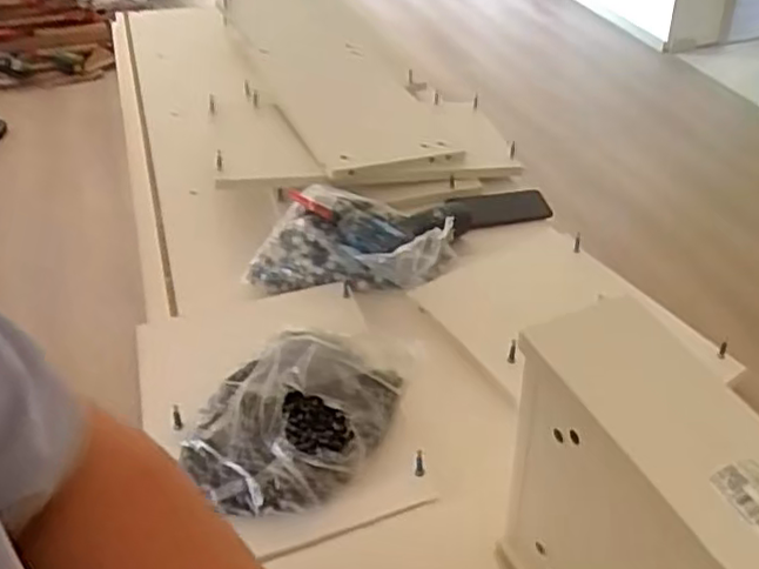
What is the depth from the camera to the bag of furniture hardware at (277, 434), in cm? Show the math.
Edges: (357, 344), (218, 508)
Physical size parallel to the image plane ≈ 22.3 cm
Size in pixels = √((357 - 218)² + (508 - 344)²) = 215 px
Focal length ≈ 750 px
Depth = focal length × physical size / size in pixels = 750 × 22.3 / 215 = 77.8 cm
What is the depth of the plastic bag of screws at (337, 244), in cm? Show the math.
Edges: (250, 261), (455, 254)
Physical size parallel to the image plane ≈ 30.2 cm
Size in pixels = √((455 - 250)² + (261 - 254)²) = 205 px
Depth = focal length × physical size / size in pixels = 750 × 30.2 / 205 = 110.5 cm
